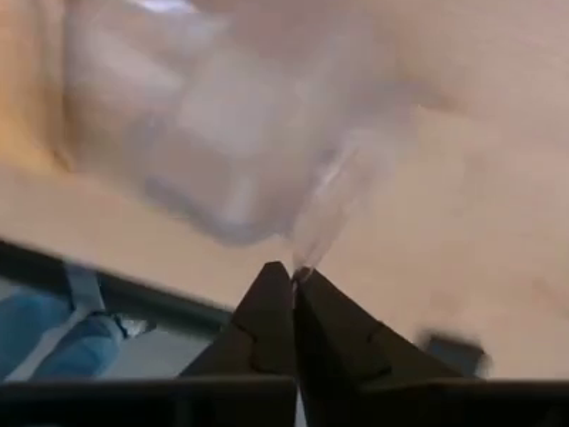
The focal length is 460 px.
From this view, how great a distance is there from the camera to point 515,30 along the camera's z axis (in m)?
0.15

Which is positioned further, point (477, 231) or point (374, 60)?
point (477, 231)

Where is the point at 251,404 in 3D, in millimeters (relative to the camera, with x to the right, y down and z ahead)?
(-3, 15, 35)

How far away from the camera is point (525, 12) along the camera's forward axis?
0.478ft

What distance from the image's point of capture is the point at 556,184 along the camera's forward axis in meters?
0.17

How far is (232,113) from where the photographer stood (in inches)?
6.34

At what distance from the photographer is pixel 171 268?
0.612 ft

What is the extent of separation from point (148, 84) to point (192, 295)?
0.09 m

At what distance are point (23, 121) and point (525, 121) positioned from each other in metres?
0.17

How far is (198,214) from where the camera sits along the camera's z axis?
0.18 meters

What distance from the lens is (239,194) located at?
0.17 meters

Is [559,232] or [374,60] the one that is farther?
[559,232]

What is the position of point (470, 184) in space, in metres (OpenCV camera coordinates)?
(0.066, -0.010, 0.168)

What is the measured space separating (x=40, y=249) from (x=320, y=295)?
0.15 m

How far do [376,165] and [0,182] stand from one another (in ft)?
0.48

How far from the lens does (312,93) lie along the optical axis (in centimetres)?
15.7

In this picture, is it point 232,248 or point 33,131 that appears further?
point 232,248

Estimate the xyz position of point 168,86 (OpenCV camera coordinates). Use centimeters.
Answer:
(-4.1, -4.5, 15.8)

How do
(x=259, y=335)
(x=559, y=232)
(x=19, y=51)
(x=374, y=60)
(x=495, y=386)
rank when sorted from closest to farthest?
(x=495, y=386)
(x=259, y=335)
(x=19, y=51)
(x=374, y=60)
(x=559, y=232)

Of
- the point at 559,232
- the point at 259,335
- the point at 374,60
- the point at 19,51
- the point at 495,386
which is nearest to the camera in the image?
the point at 495,386

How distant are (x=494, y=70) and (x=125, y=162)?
132 millimetres

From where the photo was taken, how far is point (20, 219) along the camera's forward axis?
0.18 metres

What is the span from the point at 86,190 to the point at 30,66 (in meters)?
0.05
